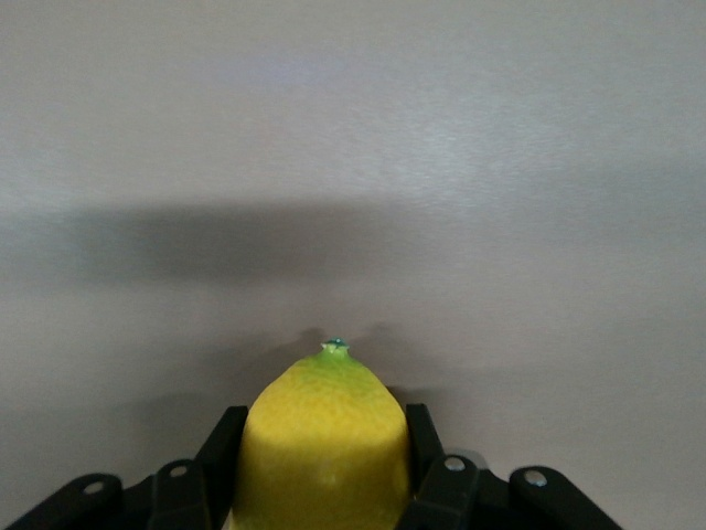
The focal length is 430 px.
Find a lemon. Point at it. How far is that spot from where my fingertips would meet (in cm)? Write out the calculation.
Where the fingertips would meet: at (327, 422), depth ≈ 16.4 cm
Lemon: at (324, 453), depth ≈ 11.7 cm
Ahead = object depth - fingertip depth = 11.7 - 16.4 = -4.7 cm
Right of the fingertips ≈ 0.2 cm
Down from the fingertips ≈ -0.9 cm
Straight-line distance = sqrt(ahead^2 + right^2 + down^2) = sqrt((-4.7)^2 + 0.2^2 + (-0.9)^2) = 4.8 cm
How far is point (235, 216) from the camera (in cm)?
15.7
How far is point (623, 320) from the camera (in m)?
0.17
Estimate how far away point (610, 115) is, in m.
0.15
